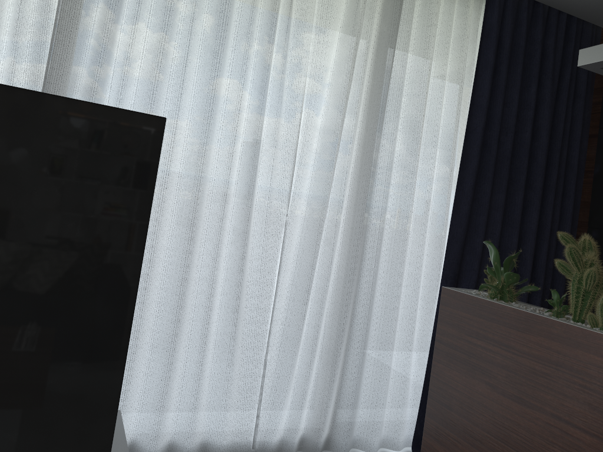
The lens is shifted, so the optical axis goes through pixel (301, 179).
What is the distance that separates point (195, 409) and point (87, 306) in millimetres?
1597

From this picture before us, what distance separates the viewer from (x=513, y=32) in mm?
2987

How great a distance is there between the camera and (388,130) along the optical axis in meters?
2.70

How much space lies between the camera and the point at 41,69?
6.76 feet

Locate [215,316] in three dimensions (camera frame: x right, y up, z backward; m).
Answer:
(-0.39, -0.62, -2.34)

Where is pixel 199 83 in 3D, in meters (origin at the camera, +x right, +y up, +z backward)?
(-0.45, 0.43, -2.32)

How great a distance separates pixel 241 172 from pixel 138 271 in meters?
1.49

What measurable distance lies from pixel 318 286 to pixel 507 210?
1.22 metres

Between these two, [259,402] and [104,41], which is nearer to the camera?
[104,41]

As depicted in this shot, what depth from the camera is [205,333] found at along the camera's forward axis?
90.0 inches

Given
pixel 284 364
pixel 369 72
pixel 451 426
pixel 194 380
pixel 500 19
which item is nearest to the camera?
pixel 451 426

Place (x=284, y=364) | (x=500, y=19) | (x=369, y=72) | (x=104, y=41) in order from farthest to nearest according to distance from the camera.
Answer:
(x=500, y=19)
(x=369, y=72)
(x=284, y=364)
(x=104, y=41)

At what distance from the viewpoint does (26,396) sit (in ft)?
2.78

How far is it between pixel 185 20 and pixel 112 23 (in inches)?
12.7

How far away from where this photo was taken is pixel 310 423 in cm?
253

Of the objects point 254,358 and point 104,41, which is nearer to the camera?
point 104,41

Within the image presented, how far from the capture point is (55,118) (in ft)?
2.83

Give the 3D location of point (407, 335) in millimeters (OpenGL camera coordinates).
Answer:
(555, -820, -2730)

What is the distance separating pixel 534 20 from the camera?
3.03 metres

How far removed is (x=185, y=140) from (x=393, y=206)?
113 centimetres

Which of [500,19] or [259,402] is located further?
[500,19]

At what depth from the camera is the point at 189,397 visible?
2.28 meters

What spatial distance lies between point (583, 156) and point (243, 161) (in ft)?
7.07
